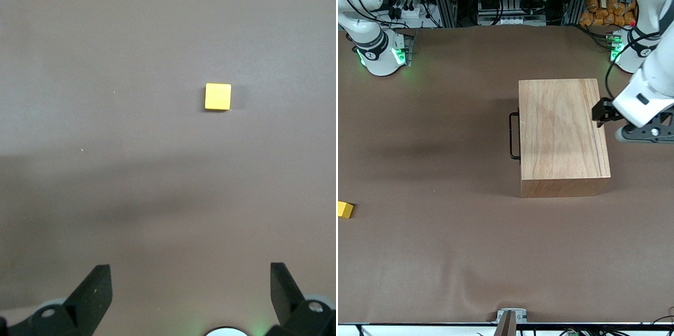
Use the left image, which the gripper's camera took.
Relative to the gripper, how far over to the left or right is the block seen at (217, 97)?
My estimate is 1.2 inches right.
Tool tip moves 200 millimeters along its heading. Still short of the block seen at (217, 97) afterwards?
Yes
